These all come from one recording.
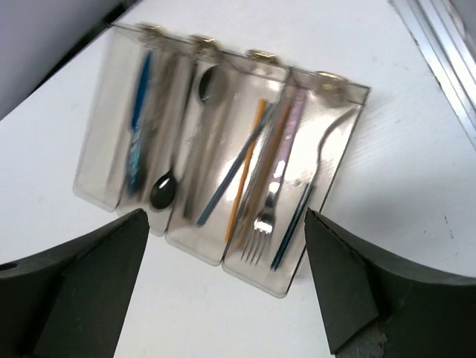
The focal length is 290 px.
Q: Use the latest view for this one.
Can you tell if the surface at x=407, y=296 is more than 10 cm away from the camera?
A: No
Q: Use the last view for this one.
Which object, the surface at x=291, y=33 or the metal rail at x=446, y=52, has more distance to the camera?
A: The surface at x=291, y=33, I'd say.
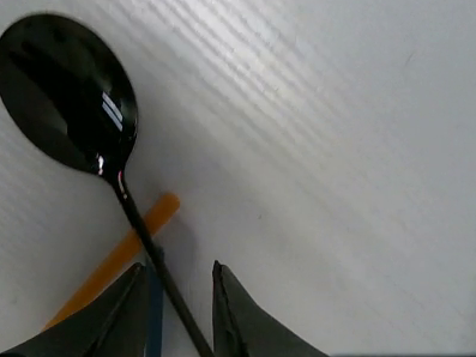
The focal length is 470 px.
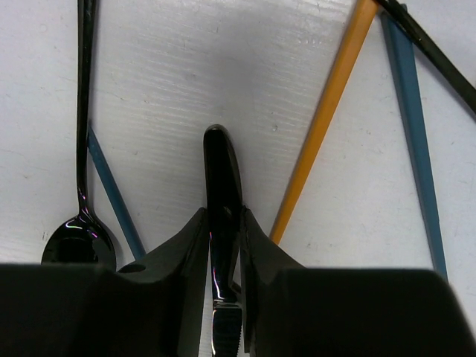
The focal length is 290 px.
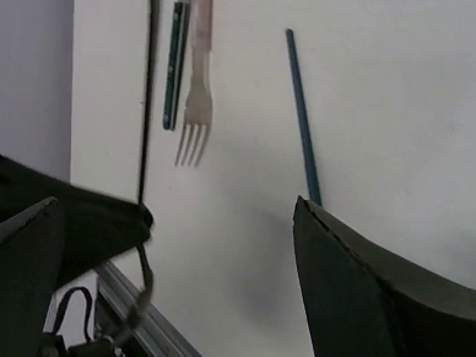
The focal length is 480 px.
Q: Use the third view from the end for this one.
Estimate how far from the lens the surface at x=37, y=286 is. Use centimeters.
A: Close to 16.9 cm.
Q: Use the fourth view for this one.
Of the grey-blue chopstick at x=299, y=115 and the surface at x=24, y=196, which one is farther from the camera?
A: The more distant is the grey-blue chopstick at x=299, y=115.
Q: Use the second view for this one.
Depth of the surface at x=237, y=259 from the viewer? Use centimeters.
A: I'd say 18.0 cm.
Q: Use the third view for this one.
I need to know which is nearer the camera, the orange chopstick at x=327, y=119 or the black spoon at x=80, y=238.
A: I'd say the orange chopstick.
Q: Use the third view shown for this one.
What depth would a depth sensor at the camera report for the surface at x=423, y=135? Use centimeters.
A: The surface at x=423, y=135 sits about 12.5 cm away.
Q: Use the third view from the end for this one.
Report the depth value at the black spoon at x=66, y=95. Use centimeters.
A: Estimated at 13.8 cm.
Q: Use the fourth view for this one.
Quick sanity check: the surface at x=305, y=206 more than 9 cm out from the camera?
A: Yes
